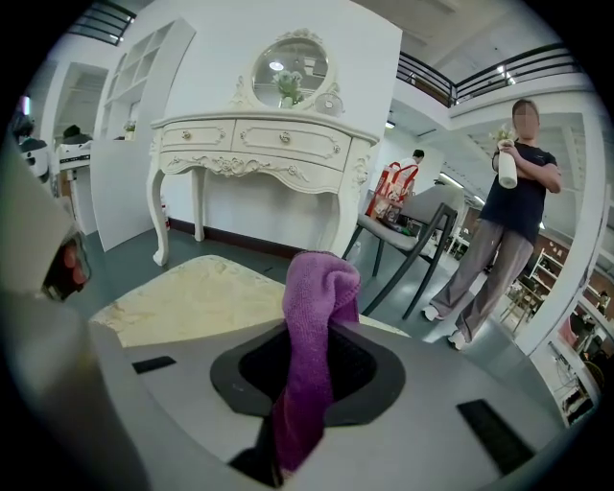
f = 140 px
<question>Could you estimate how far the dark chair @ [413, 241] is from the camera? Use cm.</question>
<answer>52.6 centimetres.</answer>
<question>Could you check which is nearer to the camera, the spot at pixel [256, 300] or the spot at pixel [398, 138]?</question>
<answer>The spot at pixel [256, 300].</answer>
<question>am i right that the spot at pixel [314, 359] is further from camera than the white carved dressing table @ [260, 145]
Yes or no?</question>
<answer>No.</answer>
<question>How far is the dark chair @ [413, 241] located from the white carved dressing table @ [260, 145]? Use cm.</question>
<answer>68.2 centimetres.</answer>
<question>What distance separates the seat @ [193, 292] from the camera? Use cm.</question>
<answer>12.6 centimetres.</answer>
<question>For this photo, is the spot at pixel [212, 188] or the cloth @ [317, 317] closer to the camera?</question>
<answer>The cloth @ [317, 317].</answer>
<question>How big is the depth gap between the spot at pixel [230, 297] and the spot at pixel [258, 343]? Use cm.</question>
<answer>7.1 centimetres.</answer>
